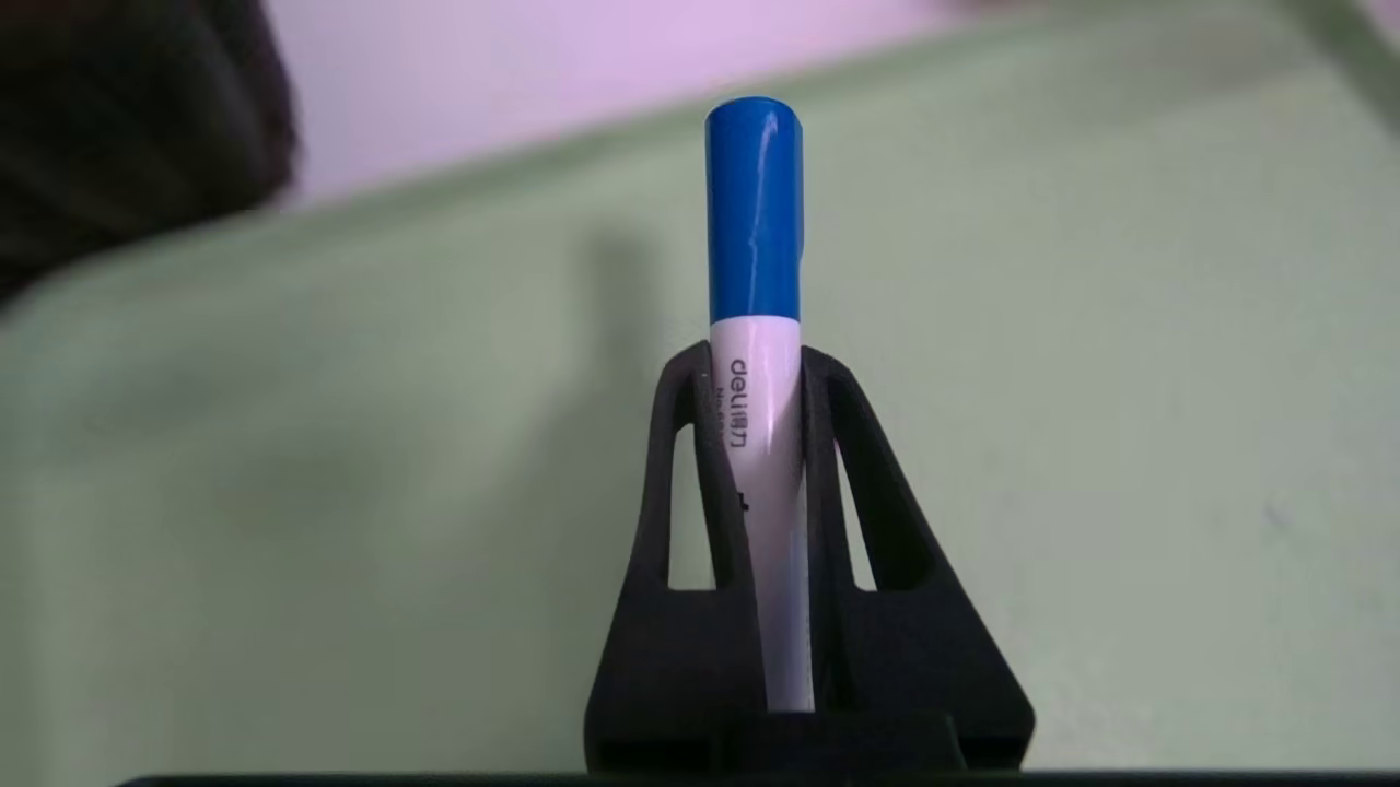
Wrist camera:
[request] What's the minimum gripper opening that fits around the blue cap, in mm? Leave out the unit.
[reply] 16
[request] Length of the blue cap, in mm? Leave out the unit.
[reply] 37
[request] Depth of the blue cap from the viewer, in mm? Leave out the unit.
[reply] 118
